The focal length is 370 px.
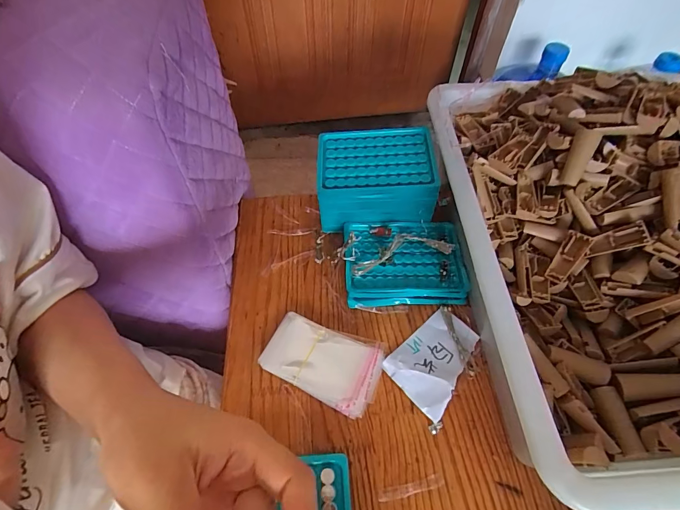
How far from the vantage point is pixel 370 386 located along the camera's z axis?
0.345 meters

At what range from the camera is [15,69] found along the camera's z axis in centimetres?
25.2

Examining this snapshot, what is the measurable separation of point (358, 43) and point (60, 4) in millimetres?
1085

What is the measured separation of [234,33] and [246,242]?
0.968 meters

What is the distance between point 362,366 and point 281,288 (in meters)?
0.129

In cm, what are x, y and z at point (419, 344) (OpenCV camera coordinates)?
(8.2, 9.2, 37.8)

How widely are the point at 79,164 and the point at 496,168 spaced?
1.145ft

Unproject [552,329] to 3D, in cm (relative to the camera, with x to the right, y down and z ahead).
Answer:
(17.9, 6.3, 31.1)

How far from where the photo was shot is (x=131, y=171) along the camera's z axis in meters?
0.280

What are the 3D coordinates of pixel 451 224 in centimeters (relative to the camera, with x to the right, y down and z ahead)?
(13.2, -3.6, 43.6)

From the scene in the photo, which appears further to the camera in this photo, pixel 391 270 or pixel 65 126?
pixel 391 270

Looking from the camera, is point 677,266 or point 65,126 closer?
point 65,126

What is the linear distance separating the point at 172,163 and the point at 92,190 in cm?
6.4

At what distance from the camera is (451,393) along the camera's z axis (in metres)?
0.347

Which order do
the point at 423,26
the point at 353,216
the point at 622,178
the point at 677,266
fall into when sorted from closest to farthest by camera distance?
the point at 677,266 < the point at 622,178 < the point at 353,216 < the point at 423,26

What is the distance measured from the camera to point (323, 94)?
1.243 meters

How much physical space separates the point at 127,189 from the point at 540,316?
14.22 inches

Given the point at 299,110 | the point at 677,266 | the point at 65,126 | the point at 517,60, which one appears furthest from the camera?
the point at 299,110

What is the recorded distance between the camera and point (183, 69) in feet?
0.995

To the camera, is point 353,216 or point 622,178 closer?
point 622,178

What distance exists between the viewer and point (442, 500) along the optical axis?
0.998 ft

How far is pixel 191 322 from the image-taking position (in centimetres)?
42.8

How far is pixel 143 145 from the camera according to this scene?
10.63 inches
